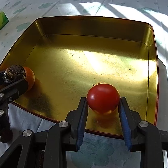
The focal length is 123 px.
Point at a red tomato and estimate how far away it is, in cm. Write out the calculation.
Pixel: (103, 95)
Endpoints: (97, 113), (108, 84)
Size in the image = sqrt((108 - 97)^2 + (113 - 84)^2) = 31 px
Real size ≈ 3.0 cm
Distance = focal length * real size / size in the image = 123 * 3.0 / 31 = 11.9 cm
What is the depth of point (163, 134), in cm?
6.8
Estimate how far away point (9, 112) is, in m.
0.157
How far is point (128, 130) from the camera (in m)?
0.074
